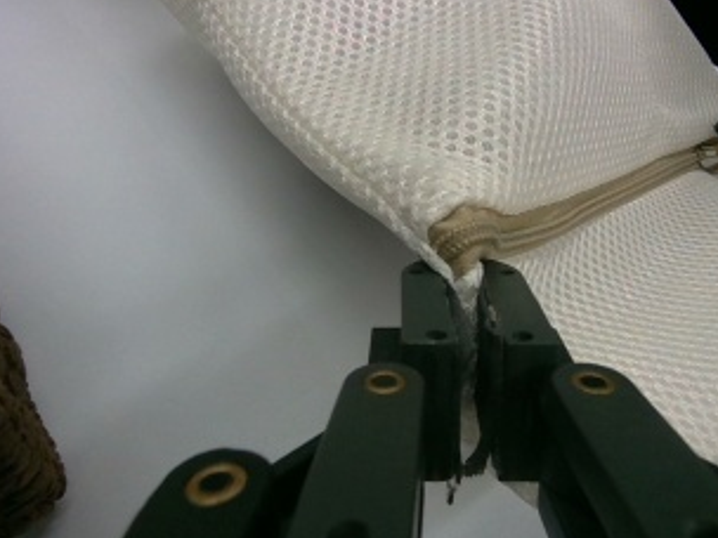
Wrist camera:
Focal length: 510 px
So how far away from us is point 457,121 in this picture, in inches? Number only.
5.1
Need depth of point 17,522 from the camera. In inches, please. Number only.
4.3
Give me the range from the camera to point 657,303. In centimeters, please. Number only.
14.0
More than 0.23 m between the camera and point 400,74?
no
